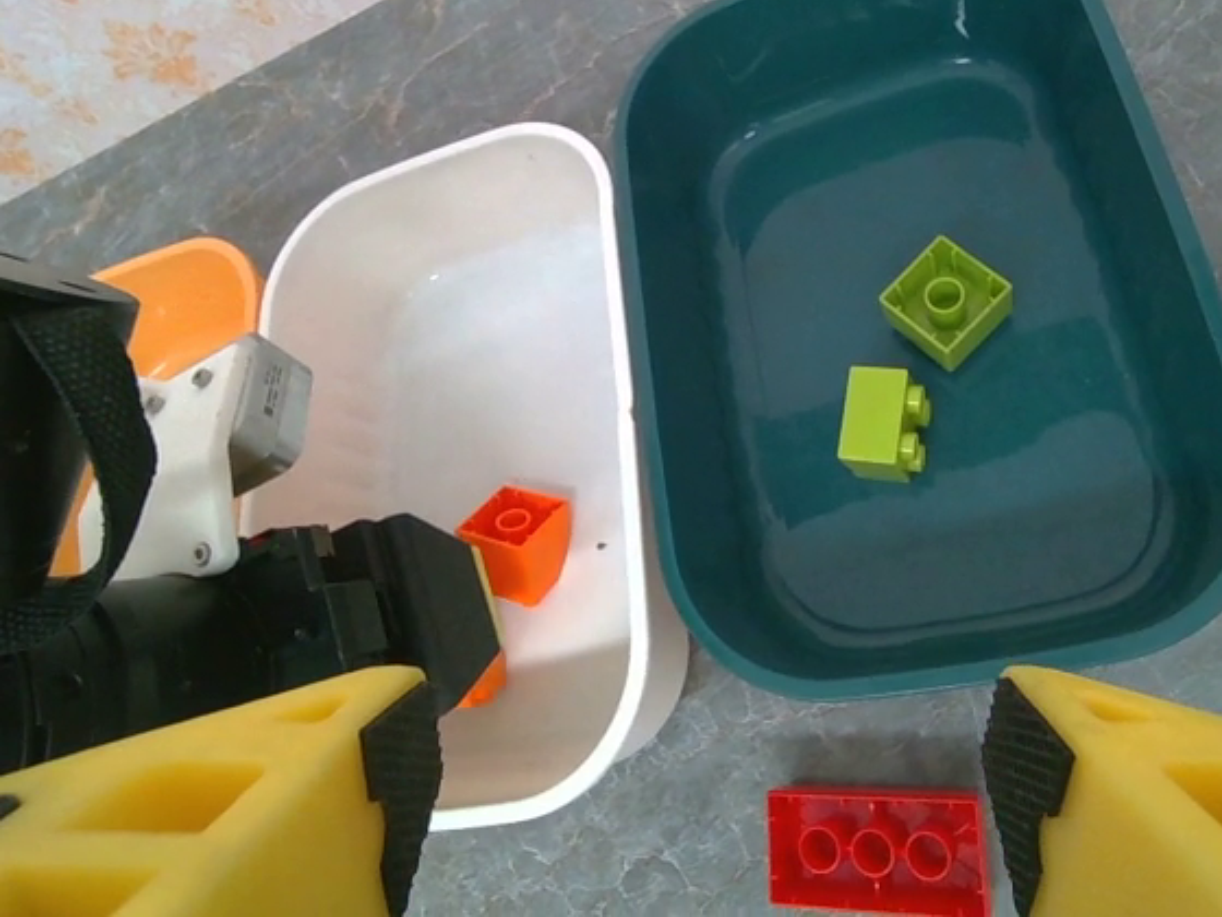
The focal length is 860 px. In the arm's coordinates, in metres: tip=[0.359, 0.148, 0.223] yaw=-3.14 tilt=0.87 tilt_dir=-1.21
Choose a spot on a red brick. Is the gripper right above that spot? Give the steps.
Red brick: pixel (878, 848)
Spot straight below the gripper: (923, 697)
Error right in the picture ~ -0.025 m
Error up in the picture ~ -0.043 m
Picture right, in the arm's axes = (cos(yaw), sin(yaw)) = (cos(-3.14), sin(-3.14)) = (-1.000, -0.002)
Picture up, in the arm's axes = (-sin(yaw), cos(yaw)) = (0.002, -1.000)
Move = error right * picture right + error up * picture up = -0.025 * (-1.000, -0.002) + (-0.043) * (0.002, -1.000) = (0.025, 0.043) m
Target = tip + move = (0.359, 0.148) + (0.025, 0.043) = (0.384, 0.191) m
Distance to move = sqrt(0.025**2 + 0.043**2) = 0.050 m
Lined up (within 0.02 m)? 0.050 >= 0.02, so no
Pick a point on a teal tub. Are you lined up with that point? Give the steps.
Teal tub: pixel (743, 153)
Spot straight below the gripper: (923, 697)
Error right in the picture ~ -0.066 m
Error up in the picture ~ 0.213 m
Picture right, in the arm's axes = (cos(yaw), sin(yaw)) = (cos(-3.14), sin(-3.14)) = (-1.000, -0.002)
Picture up, in the arm's axes = (-sin(yaw), cos(yaw)) = (0.002, -1.000)
Move = error right * picture right + error up * picture up = -0.066 * (-1.000, -0.002) + 0.213 * (0.002, -1.000) = (0.066, -0.213) m
Target = tip + move = (0.359, 0.148) + (0.066, -0.213) = (0.425, -0.065) m
Distance to move = sqrt(0.066**2 + (-0.213)**2) = 0.223 m
Lined up (within 0.02 m)? 0.223 >= 0.02, so no
